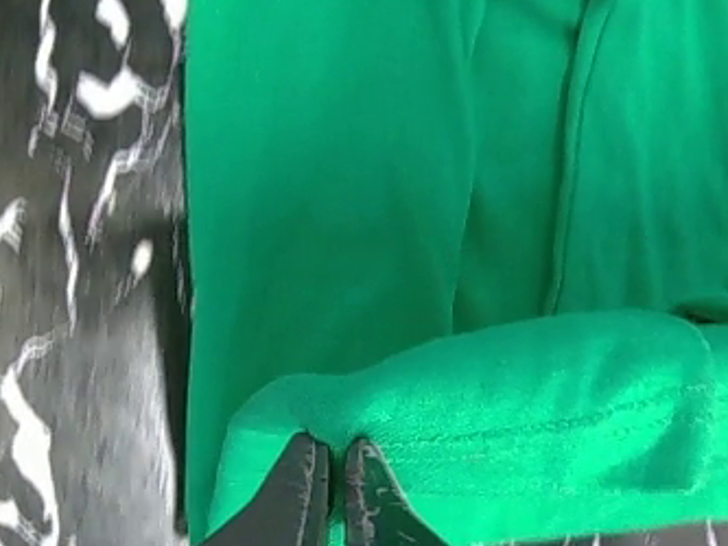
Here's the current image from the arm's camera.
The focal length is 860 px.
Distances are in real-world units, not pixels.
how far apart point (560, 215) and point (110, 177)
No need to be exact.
15 cm
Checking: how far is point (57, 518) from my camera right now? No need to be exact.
26 cm
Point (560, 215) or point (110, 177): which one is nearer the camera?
point (110, 177)
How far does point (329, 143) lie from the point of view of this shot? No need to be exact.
26 cm
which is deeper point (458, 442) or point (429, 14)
point (429, 14)
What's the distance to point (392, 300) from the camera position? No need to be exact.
27 cm
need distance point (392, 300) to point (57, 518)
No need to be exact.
13 cm
